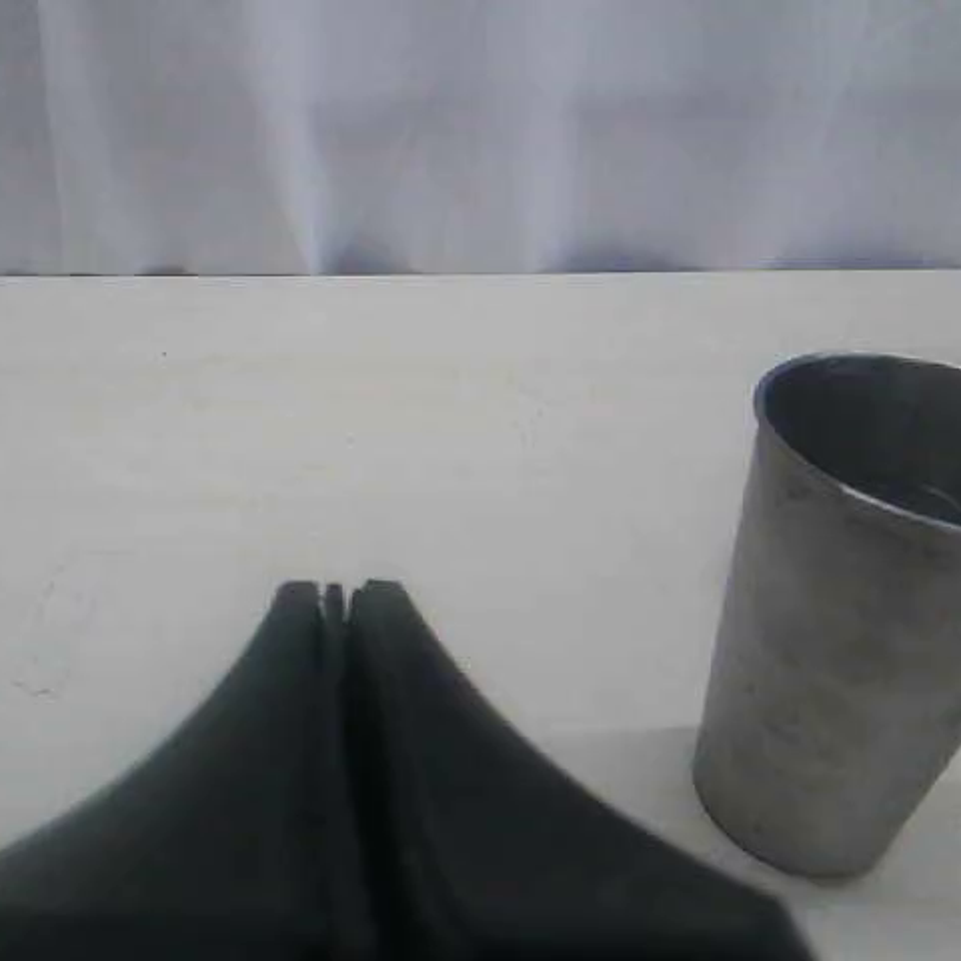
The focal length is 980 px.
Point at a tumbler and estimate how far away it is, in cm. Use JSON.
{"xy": [851, 611], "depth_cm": 24.2}
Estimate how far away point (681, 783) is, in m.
0.328
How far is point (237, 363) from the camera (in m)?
0.573
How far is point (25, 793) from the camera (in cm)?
32.2
